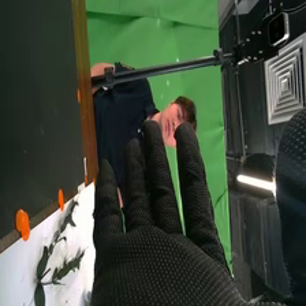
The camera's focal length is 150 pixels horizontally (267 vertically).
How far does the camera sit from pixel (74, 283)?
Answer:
The depth is 0.253 m.
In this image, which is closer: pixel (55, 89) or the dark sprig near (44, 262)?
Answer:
The dark sprig near (44, 262), I think.
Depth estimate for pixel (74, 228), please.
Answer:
Around 0.267 m.
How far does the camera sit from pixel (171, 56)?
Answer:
1.064 m, roughly.
